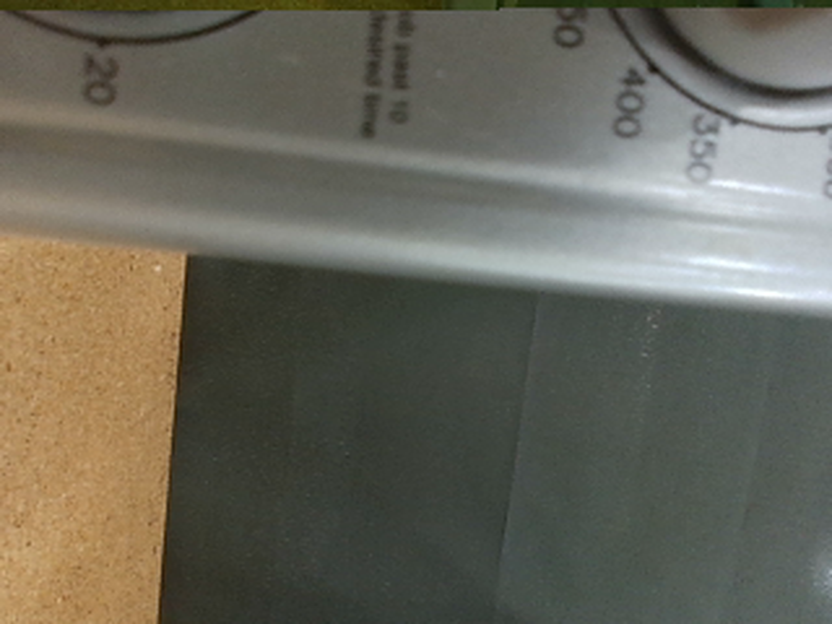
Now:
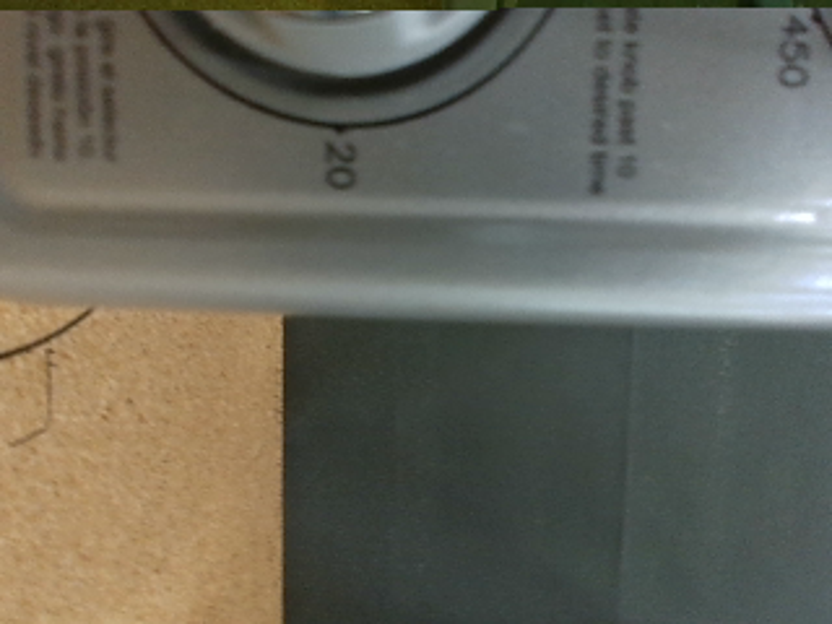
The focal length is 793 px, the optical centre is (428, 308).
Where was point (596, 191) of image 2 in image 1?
[367, 133]
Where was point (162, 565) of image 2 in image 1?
[23, 519]
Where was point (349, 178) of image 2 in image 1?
[109, 94]
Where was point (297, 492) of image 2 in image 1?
[186, 459]
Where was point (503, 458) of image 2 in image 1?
[397, 437]
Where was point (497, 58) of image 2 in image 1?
out of view
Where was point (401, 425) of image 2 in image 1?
[298, 397]
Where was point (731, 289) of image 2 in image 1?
[496, 246]
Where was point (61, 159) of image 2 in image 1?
out of view
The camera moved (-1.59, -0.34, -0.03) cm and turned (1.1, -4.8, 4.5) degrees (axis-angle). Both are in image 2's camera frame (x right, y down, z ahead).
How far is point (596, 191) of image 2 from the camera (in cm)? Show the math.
In image 1: (367, 133)
Lens distortion: small
With the camera's turn undone = (367, 133) rotated by (-1.1, 4.8, -4.5) degrees = (421, 152)
Shift in x = 421 - 596 = -175 px
Pixels from centre = 421 - 428 = -7 px
Depth = (focal length * move right - pixels from centre * move ahead) / shift = (793 * (-1.59) - (-7) * (-0.03)) / (-175) = (-1260.87 - 0.21) / (-175) = -1261.08 / (-175) = 7.2 cm
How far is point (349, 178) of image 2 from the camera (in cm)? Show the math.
In image 1: (109, 94)
Lens distortion: small
With the camera's turn undone = (109, 94) rotated by (-1.1, 4.8, -4.5) degrees = (171, 139)
Shift in x = 171 - 349 = -178 px
Pixels from centre = 171 - 428 = -257 px
Depth = (focal length * move right - pixels from centre * move ahead) / shift = (793 * (-1.59) - (-257) * (-0.03)) / (-178) = (-1260.87 - 7.71) / (-178) = -1268.58 / (-178) = 7.1 cm
